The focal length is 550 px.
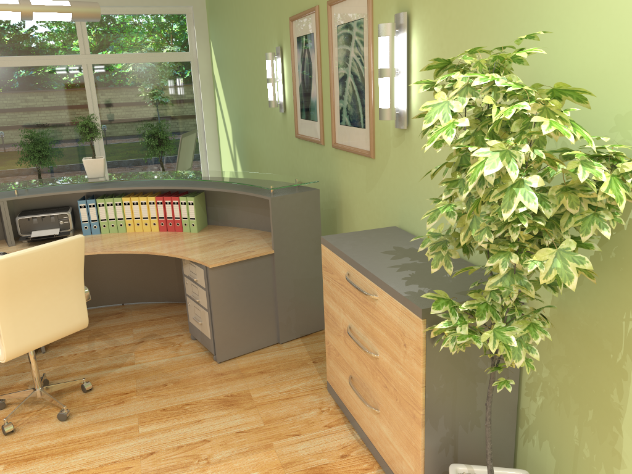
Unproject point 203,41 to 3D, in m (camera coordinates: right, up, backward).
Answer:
(-1.76, 3.06, -8.56)

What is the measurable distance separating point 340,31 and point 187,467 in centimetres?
278

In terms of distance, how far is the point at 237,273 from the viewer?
363 cm

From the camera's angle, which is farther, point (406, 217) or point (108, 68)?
point (108, 68)

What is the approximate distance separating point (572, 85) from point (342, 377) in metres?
1.88

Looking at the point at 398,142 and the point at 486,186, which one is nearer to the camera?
the point at 486,186

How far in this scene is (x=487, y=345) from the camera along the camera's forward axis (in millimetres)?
1742

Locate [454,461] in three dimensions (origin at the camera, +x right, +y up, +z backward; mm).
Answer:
(576, -935, -2274)

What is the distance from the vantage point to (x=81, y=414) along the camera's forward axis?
319cm

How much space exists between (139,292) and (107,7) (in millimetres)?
5351

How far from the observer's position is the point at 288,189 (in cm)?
387

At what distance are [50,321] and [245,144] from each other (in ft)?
14.2

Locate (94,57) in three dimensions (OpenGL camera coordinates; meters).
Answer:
(-3.32, 2.70, -8.21)

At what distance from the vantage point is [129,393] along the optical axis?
3382mm

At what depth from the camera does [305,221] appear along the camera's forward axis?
12.6ft

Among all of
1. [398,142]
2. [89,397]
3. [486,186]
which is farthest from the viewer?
[89,397]

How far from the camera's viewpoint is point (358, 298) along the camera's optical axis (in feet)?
8.60

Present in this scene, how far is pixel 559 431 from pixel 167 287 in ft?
11.4

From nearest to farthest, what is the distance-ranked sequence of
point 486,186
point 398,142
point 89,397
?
point 486,186
point 398,142
point 89,397

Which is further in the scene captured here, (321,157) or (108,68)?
(108,68)

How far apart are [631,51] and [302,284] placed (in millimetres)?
2682

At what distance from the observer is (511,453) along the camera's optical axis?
2373 mm

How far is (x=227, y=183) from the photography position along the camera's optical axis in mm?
4218
